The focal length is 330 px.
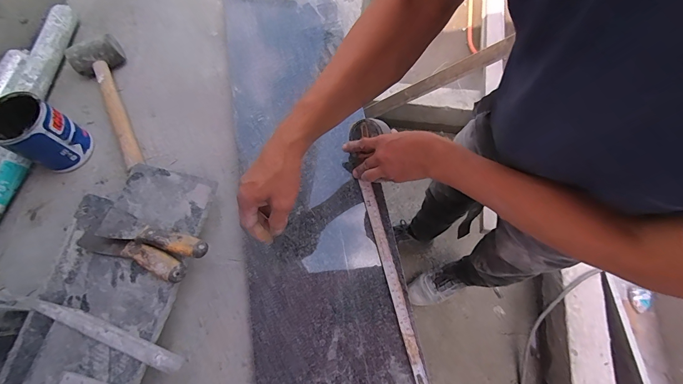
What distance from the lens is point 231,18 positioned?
0.77 metres

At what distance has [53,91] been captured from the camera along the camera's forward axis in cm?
71.9

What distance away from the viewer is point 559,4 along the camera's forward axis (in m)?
0.22

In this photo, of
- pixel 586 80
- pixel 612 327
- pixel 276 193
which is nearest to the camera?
pixel 586 80

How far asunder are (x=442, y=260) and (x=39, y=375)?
47.57 inches

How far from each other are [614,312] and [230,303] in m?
1.25

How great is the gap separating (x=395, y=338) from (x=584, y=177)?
35.0 centimetres

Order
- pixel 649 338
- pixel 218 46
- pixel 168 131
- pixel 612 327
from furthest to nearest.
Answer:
pixel 649 338
pixel 612 327
pixel 218 46
pixel 168 131

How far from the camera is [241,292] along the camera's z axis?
0.57m

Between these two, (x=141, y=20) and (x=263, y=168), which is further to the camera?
(x=141, y=20)

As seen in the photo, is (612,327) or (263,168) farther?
(612,327)

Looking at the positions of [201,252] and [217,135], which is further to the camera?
[217,135]

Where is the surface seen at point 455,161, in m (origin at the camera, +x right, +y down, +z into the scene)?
(0.156, -0.041, 0.450)

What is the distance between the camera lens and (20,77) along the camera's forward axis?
0.70 meters

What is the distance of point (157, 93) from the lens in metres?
0.73

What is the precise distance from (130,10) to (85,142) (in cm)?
38.8

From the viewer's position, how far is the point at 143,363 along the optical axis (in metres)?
0.46

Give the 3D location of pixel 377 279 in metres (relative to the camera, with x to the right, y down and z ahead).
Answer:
(0.060, 0.147, 0.547)

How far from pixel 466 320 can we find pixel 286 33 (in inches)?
45.68

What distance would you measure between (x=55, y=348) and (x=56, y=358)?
15 mm

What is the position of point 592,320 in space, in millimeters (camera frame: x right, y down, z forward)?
(806, 413, 1054)

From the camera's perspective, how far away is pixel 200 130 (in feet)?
2.29

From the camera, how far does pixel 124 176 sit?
2.151 feet
